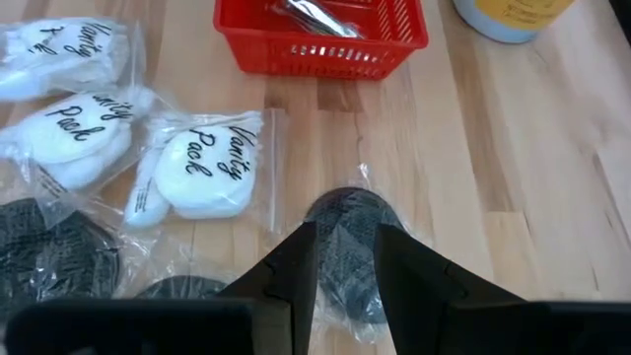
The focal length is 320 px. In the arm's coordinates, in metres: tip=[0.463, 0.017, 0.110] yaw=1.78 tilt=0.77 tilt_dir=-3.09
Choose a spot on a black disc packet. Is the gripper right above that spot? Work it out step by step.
Black disc packet: at (346, 232)
Where the gripper would land: (305, 274)
Gap right in the picture ~ 0.027 m
Gap up in the picture ~ 0.027 m
Picture right, in the arm's axes = (cos(yaw), sin(yaw)) = (cos(1.78), sin(1.78)) = (-0.208, 0.978)
Picture up, in the arm's axes = (-sin(yaw), cos(yaw)) = (-0.978, -0.208)
Move = gap right * picture right + gap up * picture up = 0.027 * (-0.208, 0.978) + 0.027 * (-0.978, -0.208) = (-0.032, 0.021) m
New position = tip + move = (0.463, 0.017) + (-0.032, 0.021) = (0.431, 0.038) m
Distance to move = sqrt((-0.032)**2 + 0.021**2) = 0.038 m
Lined up (within 0.02 m)? 0.038 >= 0.02, so no
